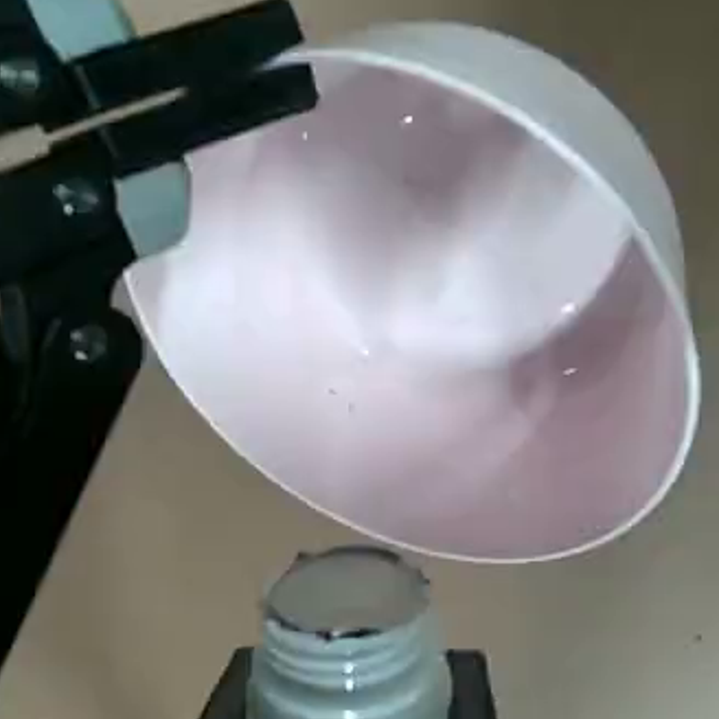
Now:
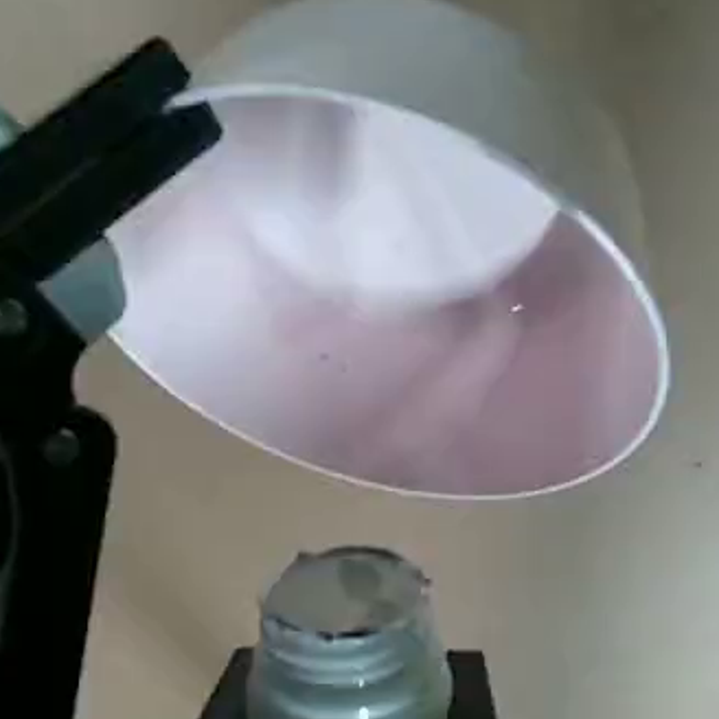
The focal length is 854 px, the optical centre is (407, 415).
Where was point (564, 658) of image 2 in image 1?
out of view
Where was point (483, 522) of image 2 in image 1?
hidden
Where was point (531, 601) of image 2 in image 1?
out of view
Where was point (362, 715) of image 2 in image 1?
moved
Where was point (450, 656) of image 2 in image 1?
on the gripper
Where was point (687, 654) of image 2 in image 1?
out of view
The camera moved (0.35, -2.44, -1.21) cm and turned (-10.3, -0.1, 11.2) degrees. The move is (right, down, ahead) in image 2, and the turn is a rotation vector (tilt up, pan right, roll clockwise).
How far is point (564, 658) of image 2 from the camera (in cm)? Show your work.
Match in image 1: out of view, so can't triangulate
Depth ≈ 53.6 cm
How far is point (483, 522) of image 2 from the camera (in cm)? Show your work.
Match in image 1: hidden, so can't triangulate
Depth ≈ 49.2 cm
